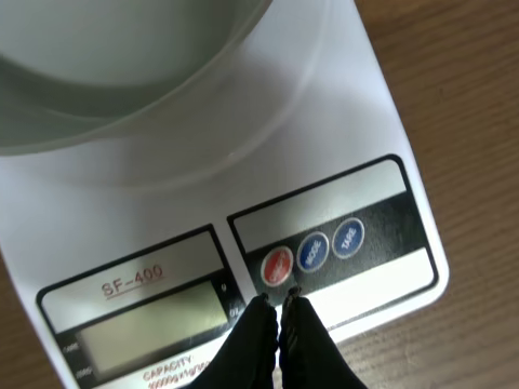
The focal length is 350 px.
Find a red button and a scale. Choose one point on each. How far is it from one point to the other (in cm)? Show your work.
Red button: at (276, 266), depth ≈ 13.2 cm
Scale: at (146, 242), depth ≈ 12.6 cm
Gap across the image ≈ 4.8 cm
Depth gap = 13.2 - 12.6 = 0.6 cm
Total distance = √(gap across the image² + depth gap²) = √(4.8² + 0.6²) = 4.8 cm
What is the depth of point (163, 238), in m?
0.13
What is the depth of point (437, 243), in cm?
13.7
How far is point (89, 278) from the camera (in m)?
0.12
